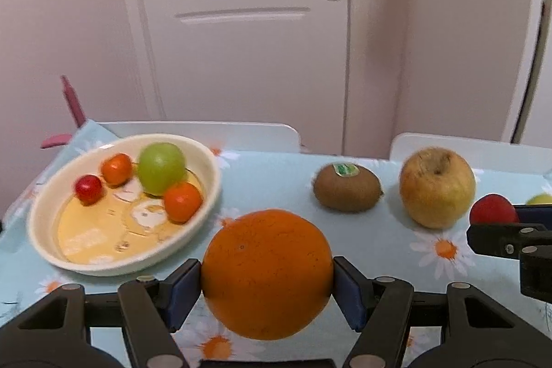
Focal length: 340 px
I need the large orange at [267, 267] at the green apple at [162, 164]. Do I move it left or right in the picture? left
Is the kiwi at [343, 186] to the left or right of the small orange at [182, 199] in the image? right
The large orange at [267, 267] won't move. To reach it, does the big russet apple at [435, 181] go up or down in the image? down
The large orange at [267, 267] doesn't move. Which direction in the frame, up or down, does the small orange at [182, 199] have to travel to reach it? down
To bring the kiwi at [343, 186] to the big russet apple at [435, 181], should the robot move it toward the left or the right side of the image? right
When the green apple at [162, 164] is the comparison point, does the large orange at [267, 267] sit closer to the camera or farther from it? closer
